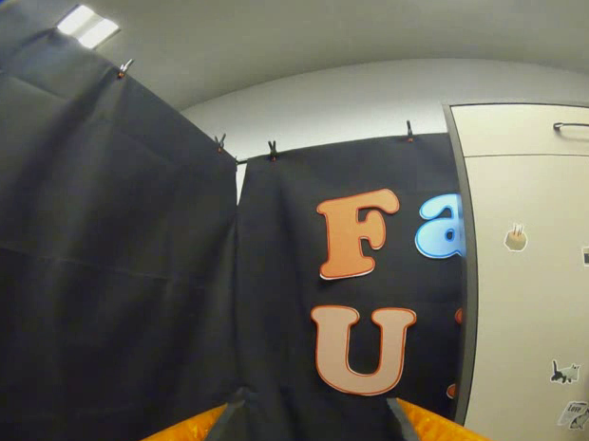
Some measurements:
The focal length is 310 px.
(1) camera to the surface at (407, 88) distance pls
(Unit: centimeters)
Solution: 168.8 cm
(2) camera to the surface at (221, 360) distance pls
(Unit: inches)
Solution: 34.0 in
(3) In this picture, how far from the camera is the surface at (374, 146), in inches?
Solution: 43.8 in
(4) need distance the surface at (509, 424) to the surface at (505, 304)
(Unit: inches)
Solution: 9.1 in
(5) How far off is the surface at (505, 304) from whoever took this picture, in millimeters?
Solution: 371 mm
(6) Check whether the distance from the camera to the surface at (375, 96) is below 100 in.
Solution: yes
